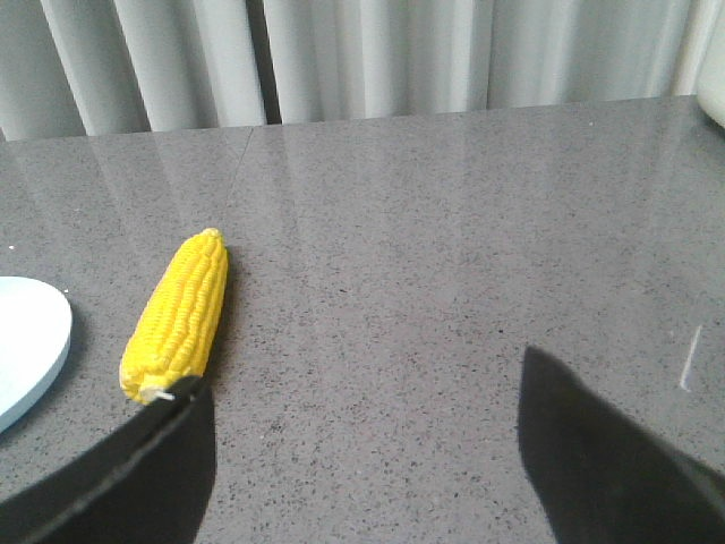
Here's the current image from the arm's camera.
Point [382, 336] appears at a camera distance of 40.1 cm.
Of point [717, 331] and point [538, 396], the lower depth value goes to point [538, 396].
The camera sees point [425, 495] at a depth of 30.0 cm.
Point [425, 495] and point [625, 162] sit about 44.0 cm from each other.
